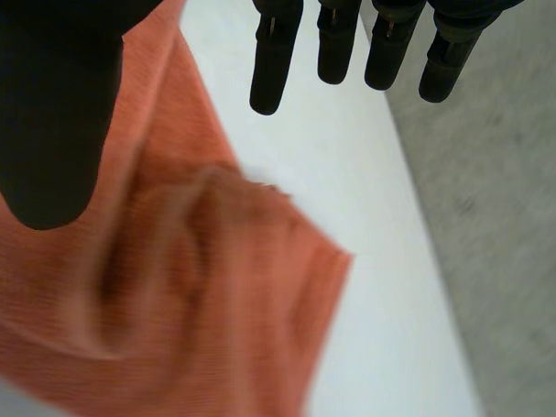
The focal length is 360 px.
please estimate depth for the surface at (22, 398)
Options: 35.8 cm | 24.8 cm | 17.2 cm | 51.6 cm
17.2 cm
Say how far the surface at (22, 398) is from the surface at (531, 108).
Options: 118.8 cm | 63.8 cm
63.8 cm
If you measured straight from the surface at (451, 334) to the surface at (460, 222) with a ruler, what would you get?
Options: 17.4 cm | 26.9 cm | 41.5 cm
17.4 cm
Would the surface at (531, 108) be more than 20 cm from the camera in this shot?
Options: No | Yes
Yes
depth of the surface at (516, 299)
Options: 52.8 cm | 8.0 cm | 28.1 cm | 15.0 cm
52.8 cm
Estimate the distance between the camera and the surface at (452, 155).
Options: 28.4 cm | 13.8 cm | 58.8 cm
58.8 cm
